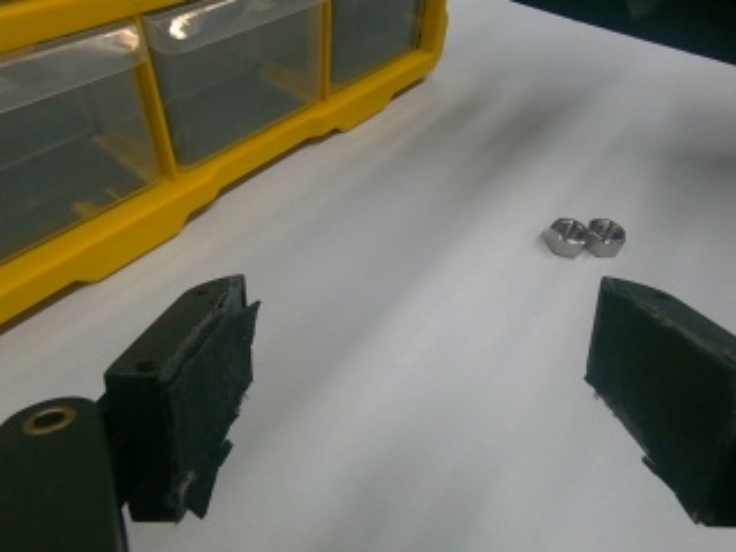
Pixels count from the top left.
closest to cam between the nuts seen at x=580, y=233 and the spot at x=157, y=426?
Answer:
the spot at x=157, y=426
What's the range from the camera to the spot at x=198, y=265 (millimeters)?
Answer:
263 mm
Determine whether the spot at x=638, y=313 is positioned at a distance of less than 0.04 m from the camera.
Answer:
no
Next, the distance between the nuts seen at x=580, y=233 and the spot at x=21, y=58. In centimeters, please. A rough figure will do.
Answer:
27 cm
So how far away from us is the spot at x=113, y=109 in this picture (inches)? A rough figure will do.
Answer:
9 in
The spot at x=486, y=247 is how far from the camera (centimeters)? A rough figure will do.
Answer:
29 cm
